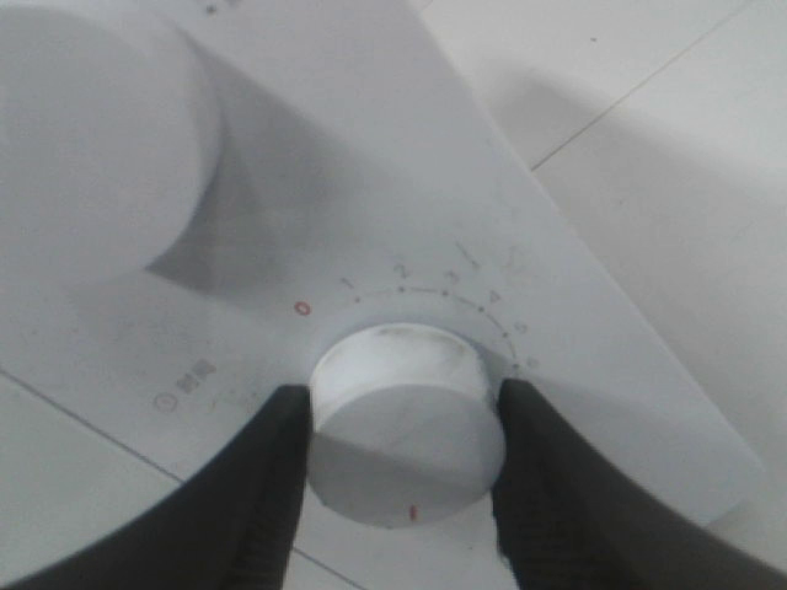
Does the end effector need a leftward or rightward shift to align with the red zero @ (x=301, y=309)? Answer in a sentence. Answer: With the gripper as reference, the red zero @ (x=301, y=309) sits to the left.
